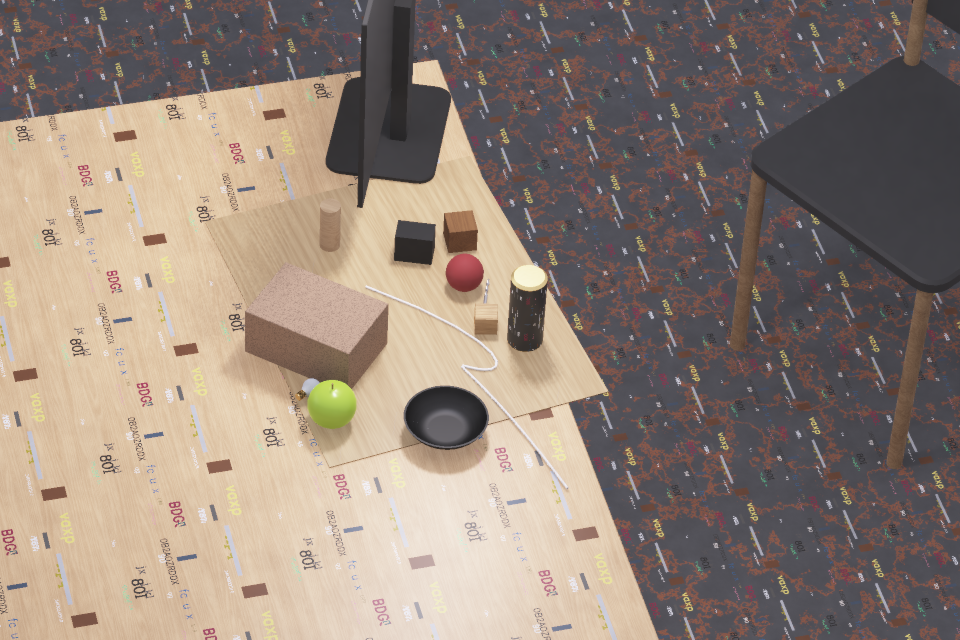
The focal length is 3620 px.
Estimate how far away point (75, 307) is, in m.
5.33
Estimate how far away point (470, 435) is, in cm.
517.1
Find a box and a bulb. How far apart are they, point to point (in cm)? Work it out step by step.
Box: at (316, 326), depth ~ 520.4 cm
Bulb: at (306, 389), depth ~ 520.2 cm
Difference across the image ~ 9.2 cm
Depth difference = 520.4 - 520.2 = 0.2 cm
Straight-line distance = sqrt(difference across the image**2 + depth difference**2) = sqrt(9.2**2 + 0.2**2) = 9.2 cm
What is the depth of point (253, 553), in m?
5.01
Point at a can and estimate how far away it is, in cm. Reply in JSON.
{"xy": [527, 308], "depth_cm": 523.3}
